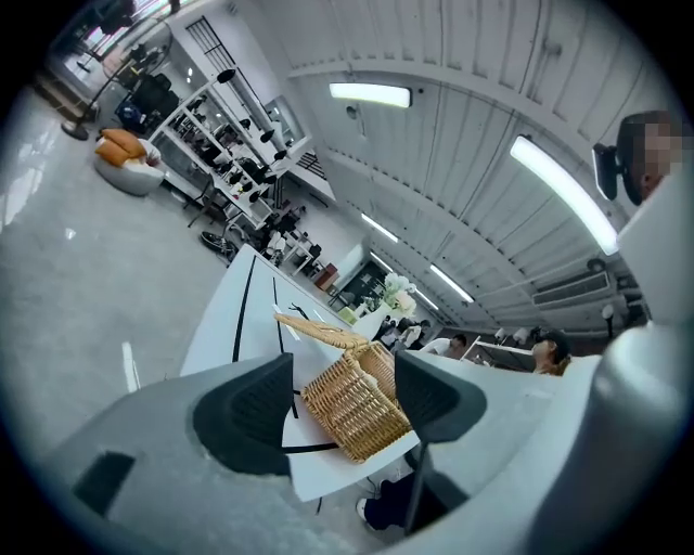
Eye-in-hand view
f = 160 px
What's the camera's distance to the wicker box near column 352, row 411?
16cm

camera to the spot at pixel column 482, row 293 distance pls
325cm

Along the viewing direction, how far away is the spot at pixel column 362, row 193?
418cm

Compare the depth of the spot at pixel column 363, row 194 and the spot at pixel column 455, row 262; which is closer to the camera?
the spot at pixel column 455, row 262

Work out how far the spot at pixel column 388, row 140 is from the camera's viewpoint.
215cm

Estimate how far from the lens the spot at pixel column 305, row 152 is.
326cm

